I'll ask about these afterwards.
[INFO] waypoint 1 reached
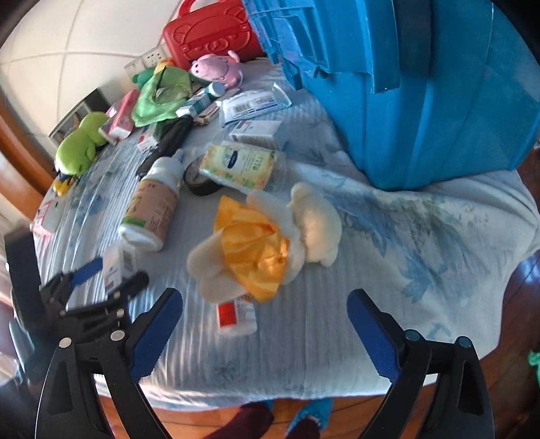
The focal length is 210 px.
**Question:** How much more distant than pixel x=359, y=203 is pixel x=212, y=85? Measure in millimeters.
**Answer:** 146 mm

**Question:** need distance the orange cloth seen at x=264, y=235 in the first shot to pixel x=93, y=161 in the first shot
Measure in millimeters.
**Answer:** 596 mm

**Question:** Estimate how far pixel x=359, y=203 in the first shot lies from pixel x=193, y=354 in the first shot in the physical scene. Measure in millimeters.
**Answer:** 195 mm

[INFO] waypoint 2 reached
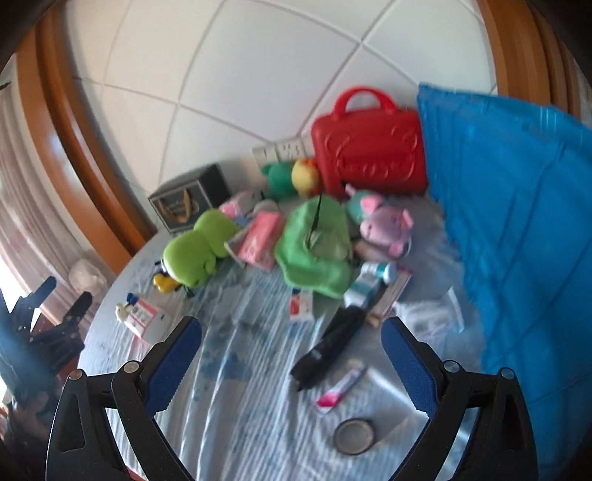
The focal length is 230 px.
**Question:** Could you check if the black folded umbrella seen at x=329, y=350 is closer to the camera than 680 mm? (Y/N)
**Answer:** Y

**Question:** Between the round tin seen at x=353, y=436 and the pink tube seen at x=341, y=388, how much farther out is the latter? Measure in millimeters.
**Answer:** 51 mm

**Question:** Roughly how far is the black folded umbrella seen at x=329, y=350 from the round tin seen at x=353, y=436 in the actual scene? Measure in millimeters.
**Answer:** 133 mm

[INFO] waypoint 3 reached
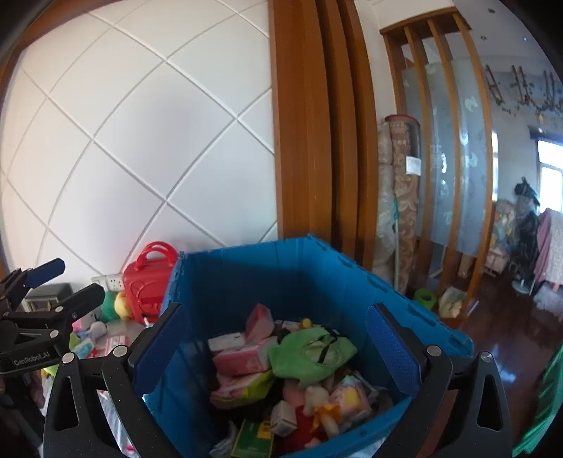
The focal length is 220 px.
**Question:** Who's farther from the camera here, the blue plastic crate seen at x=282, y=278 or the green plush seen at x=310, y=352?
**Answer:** the blue plastic crate

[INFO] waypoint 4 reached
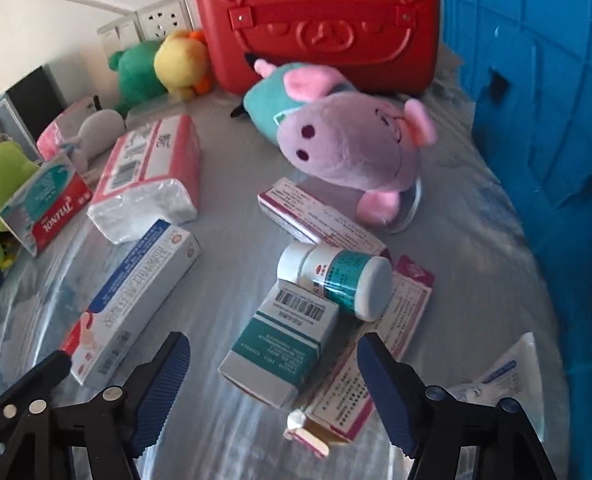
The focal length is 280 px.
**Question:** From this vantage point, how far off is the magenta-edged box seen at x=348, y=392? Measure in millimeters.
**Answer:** 123 mm

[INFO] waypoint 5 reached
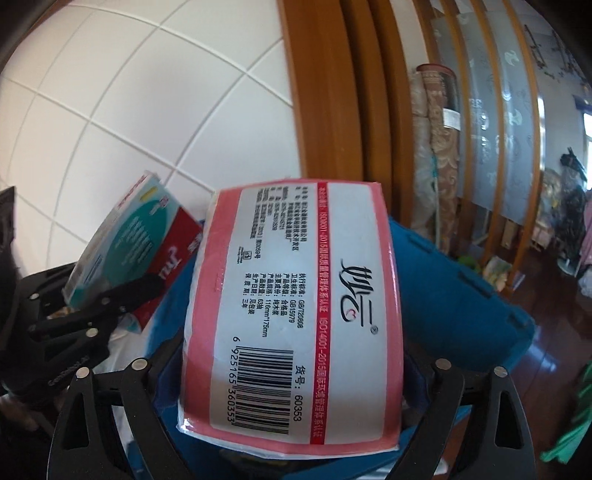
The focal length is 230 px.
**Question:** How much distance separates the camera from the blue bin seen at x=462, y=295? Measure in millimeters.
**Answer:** 230 mm

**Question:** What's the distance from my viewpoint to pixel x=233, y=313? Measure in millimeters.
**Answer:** 83 mm

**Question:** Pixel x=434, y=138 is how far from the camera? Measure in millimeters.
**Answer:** 800 mm

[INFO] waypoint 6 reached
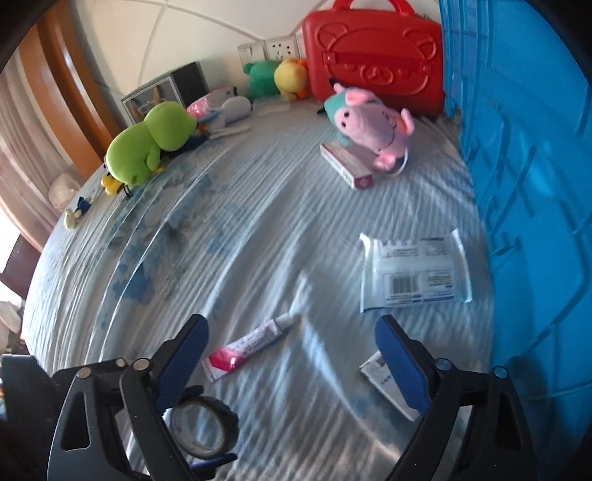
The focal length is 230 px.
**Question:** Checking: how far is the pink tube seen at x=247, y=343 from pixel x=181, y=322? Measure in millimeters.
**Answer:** 82 mm

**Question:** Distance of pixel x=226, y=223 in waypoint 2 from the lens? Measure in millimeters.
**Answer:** 530 mm

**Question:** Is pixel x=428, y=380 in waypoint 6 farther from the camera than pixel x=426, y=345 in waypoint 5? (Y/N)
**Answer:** N

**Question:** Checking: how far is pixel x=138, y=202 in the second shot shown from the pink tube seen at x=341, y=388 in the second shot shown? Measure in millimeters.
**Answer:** 1043 mm

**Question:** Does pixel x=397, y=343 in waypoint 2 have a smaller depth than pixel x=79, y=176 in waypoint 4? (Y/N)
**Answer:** Y

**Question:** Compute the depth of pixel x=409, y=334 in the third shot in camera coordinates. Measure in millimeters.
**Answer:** 75 mm

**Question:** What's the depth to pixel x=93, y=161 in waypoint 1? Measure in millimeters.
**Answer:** 424 mm

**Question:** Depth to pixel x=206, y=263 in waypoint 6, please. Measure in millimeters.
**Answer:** 246 mm

